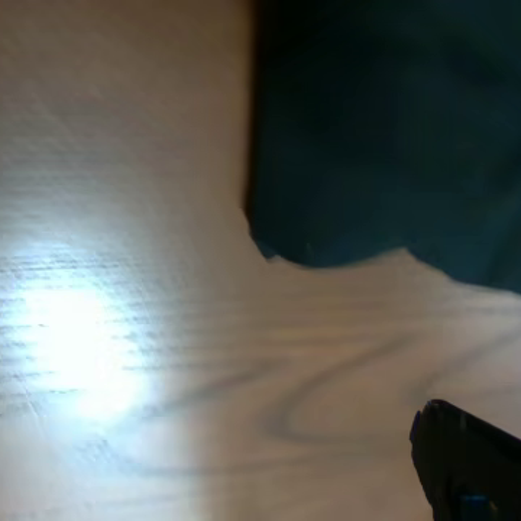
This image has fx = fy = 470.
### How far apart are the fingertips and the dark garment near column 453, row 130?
18.0cm from the fingertips.

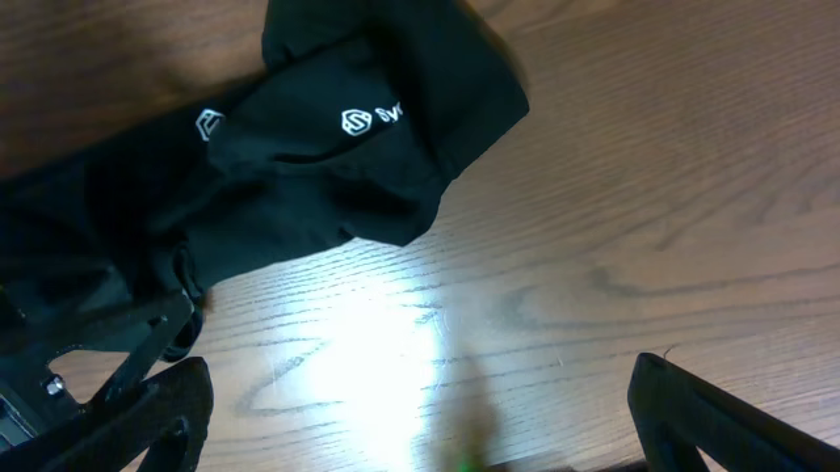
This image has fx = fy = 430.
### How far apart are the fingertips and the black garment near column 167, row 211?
25.3cm from the fingertips.

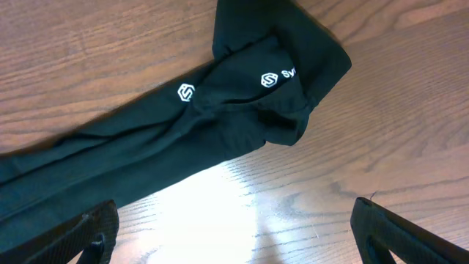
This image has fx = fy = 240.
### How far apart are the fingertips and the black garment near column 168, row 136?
23.1cm from the fingertips.

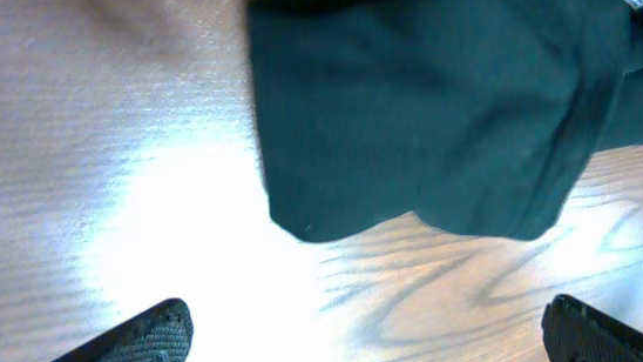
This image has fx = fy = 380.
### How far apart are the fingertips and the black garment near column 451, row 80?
13.1cm from the fingertips.

